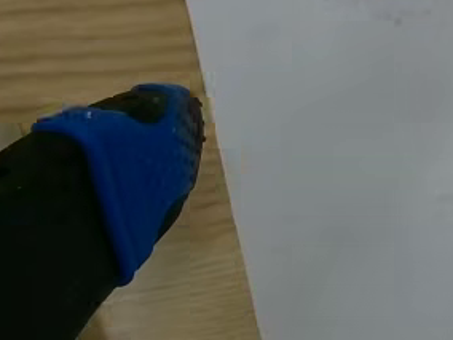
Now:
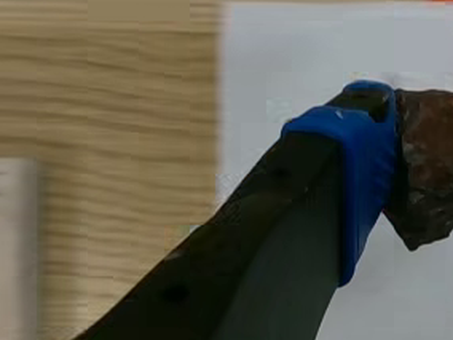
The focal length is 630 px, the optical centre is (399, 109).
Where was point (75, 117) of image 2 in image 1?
[33, 75]
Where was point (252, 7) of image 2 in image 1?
out of view
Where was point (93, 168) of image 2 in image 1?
hidden
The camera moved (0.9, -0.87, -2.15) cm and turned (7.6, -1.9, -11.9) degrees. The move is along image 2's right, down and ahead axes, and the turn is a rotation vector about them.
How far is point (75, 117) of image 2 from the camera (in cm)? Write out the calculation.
Same point in image 1: (33, 75)
Lens distortion: too large to triangulate
Depth by eye ≈ 19.0 cm
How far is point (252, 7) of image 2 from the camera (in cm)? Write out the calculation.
Same point in image 1: out of view, so can't triangulate
Depth by eye ≈ 18.7 cm
